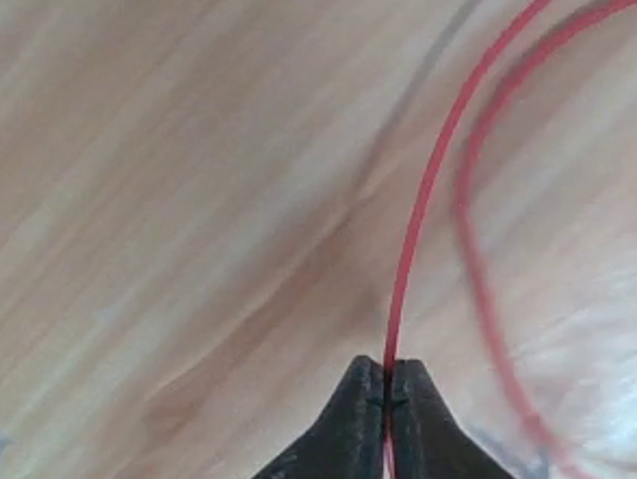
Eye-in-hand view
Operator: What is the distance between the camera and the spot at pixel (458, 330)? A rough figure will do.
Robot: About 16 centimetres
Operator: What is the true 3D distance from the spot at pixel (458, 330) to the spot at pixel (245, 272)? A rough figure will do.
Robot: About 4 centimetres
Operator: Compute the depth of the spot at pixel (341, 256) in camera coordinates. A rough figure will do.
Robot: About 16 centimetres
Operator: From where this photo was taken, how far away is the spot at pixel (399, 59)? A rough figure will do.
Robot: About 15 centimetres
Operator: What depth would a depth sensor at the camera report for the spot at pixel (174, 152)? A rough figure will do.
Robot: About 16 centimetres
Operator: Say the depth of the spot at pixel (37, 61). A rough figure will do.
Robot: About 15 centimetres
